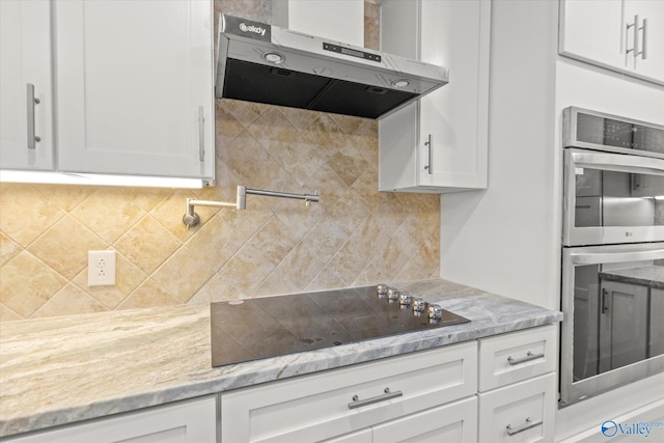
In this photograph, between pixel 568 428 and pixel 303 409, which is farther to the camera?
pixel 568 428

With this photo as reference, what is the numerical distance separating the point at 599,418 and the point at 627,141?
46.1 inches

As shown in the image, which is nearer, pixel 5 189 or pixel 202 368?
pixel 202 368

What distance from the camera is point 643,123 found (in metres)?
1.39

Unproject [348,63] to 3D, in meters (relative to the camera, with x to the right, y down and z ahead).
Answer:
(0.05, -0.49, 1.03)

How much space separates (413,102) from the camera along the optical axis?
1372 mm

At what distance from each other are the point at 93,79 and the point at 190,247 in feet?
2.12

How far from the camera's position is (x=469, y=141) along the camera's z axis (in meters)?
1.46

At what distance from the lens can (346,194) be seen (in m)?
1.59

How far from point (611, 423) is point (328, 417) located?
138 centimetres

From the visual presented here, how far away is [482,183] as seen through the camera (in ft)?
4.93

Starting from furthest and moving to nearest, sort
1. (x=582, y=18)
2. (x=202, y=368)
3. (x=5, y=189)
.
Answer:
(x=582, y=18), (x=5, y=189), (x=202, y=368)

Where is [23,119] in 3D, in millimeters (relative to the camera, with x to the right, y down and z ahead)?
(-777, -256, 835)

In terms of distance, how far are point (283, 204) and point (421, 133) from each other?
2.17ft

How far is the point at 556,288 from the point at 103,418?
1461mm

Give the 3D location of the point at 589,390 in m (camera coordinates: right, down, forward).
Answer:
(1.01, 0.66, 1.30)

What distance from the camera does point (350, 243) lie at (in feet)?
5.26

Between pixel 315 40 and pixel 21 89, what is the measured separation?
77 centimetres

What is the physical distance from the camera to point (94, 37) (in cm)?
91

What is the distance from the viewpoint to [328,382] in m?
0.87

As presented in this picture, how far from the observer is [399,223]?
5.64 feet

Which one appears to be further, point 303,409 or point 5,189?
point 5,189

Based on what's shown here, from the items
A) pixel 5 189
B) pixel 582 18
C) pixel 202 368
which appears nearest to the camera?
pixel 202 368
